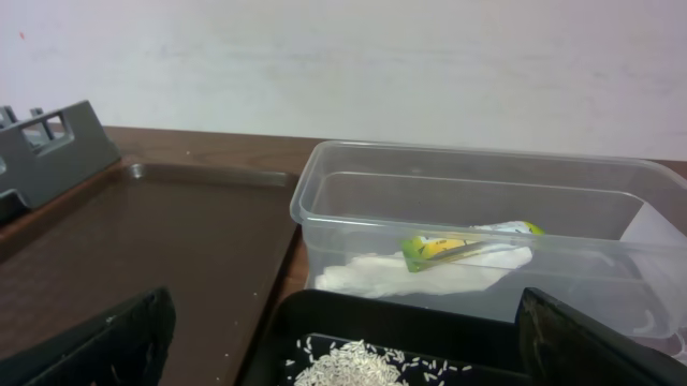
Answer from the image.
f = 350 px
the spot at pixel (473, 56) depth beyond the spot at pixel (469, 255) - 24 cm.
camera range to the spot at pixel (390, 131) - 60 cm.
closest between the spot at pixel (596, 109) and the spot at pixel (646, 183) - The spot at pixel (646, 183).
depth of the spot at pixel (277, 192) - 47 cm.
depth to the spot at pixel (311, 113) - 61 cm.
